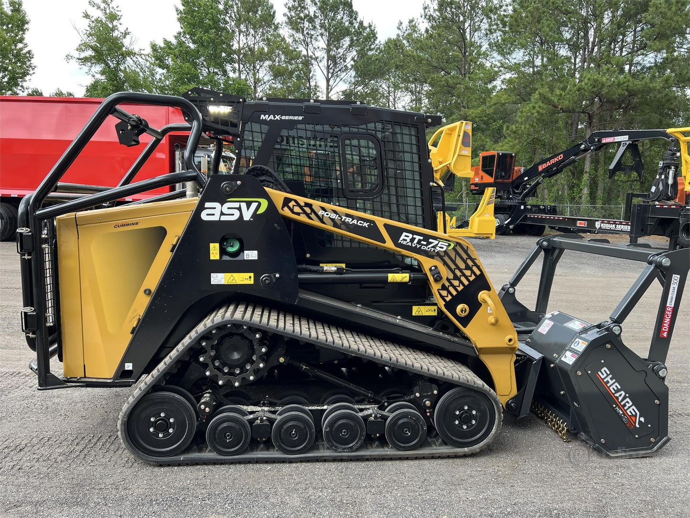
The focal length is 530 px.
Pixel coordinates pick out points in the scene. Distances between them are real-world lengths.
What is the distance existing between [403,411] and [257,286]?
1.26 metres

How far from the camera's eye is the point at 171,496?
121 inches

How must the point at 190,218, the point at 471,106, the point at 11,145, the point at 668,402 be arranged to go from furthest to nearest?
the point at 471,106
the point at 11,145
the point at 668,402
the point at 190,218

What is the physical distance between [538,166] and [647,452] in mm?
15391

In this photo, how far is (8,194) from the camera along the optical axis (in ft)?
42.8

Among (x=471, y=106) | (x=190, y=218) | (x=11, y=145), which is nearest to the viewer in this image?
(x=190, y=218)

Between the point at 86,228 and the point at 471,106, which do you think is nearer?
the point at 86,228

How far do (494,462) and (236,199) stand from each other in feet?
7.98

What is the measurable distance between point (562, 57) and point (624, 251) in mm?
25722

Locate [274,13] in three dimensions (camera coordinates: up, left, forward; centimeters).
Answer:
(1595, 457, 3466)

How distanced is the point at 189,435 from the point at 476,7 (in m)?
35.1

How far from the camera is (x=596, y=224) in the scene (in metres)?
16.0

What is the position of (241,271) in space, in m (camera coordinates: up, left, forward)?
(-0.08, 0.68, 3.47)

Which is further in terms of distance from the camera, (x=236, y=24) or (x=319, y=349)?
(x=236, y=24)

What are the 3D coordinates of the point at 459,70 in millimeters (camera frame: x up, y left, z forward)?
(12104, -7351, 34312)

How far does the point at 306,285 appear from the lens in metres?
3.84

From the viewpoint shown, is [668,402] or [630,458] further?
[668,402]

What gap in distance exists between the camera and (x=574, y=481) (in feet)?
10.9

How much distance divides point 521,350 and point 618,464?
1.03 metres

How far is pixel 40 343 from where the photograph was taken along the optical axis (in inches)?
137

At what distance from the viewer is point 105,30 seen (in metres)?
27.2

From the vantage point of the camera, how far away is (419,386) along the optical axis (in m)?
3.56

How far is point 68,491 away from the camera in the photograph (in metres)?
3.11
